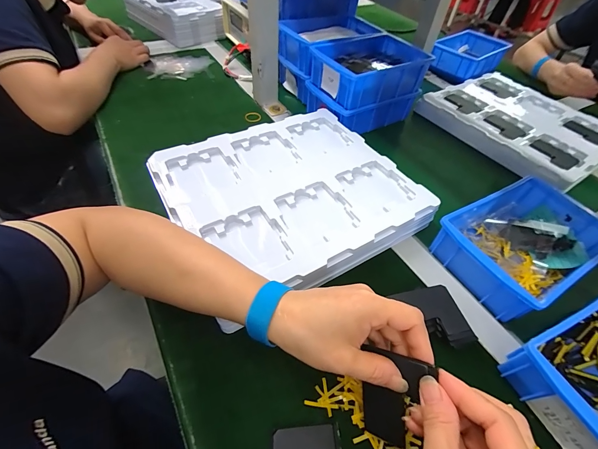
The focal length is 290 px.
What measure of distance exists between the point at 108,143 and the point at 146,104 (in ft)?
0.405

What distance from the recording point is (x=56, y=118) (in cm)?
49.0

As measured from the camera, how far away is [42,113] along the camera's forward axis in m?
0.479

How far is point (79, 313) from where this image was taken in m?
0.977

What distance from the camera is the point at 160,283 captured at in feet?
0.841

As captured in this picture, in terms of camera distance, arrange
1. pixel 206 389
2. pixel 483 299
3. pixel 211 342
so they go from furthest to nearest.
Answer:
pixel 483 299 → pixel 211 342 → pixel 206 389

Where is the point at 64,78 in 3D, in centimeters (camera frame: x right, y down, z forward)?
(-38.5, -24.0, 47.8)

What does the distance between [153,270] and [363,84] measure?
0.423 metres

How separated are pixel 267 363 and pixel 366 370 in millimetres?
116

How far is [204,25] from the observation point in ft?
2.568

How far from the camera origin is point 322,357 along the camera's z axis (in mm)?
212

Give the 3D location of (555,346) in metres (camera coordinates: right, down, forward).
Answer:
(0.278, 0.133, 0.315)

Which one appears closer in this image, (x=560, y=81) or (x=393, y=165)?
(x=393, y=165)

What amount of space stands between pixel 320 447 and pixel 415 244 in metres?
0.272

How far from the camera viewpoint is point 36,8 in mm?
531

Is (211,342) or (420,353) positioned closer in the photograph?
(420,353)

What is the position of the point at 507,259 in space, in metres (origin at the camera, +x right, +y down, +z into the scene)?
(0.278, 0.047, 0.387)

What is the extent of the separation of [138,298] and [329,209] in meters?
0.920

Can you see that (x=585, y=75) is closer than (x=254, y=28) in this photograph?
No

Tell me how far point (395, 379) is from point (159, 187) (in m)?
0.353

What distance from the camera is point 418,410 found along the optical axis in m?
0.210

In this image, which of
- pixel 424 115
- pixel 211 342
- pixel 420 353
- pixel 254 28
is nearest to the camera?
pixel 420 353

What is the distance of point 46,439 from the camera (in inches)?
8.36
